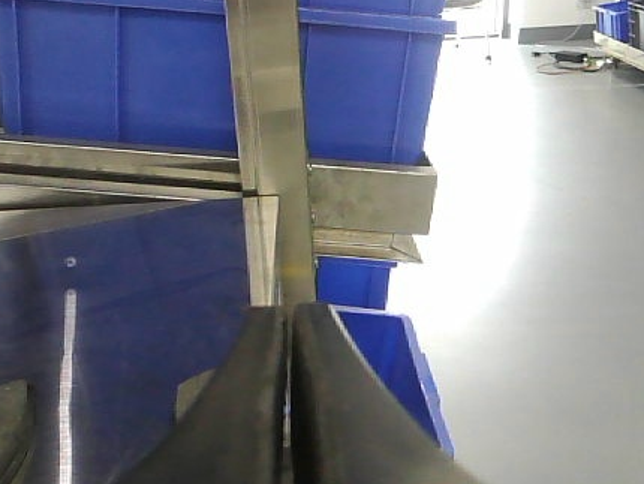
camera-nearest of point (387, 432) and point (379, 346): Point (387, 432)
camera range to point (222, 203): 68.0 cm
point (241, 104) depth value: 66.4 cm
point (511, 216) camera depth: 267.7 cm
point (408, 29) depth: 72.1 cm
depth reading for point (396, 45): 73.8 cm
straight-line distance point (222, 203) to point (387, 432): 60.8 cm
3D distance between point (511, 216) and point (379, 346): 147.7 cm
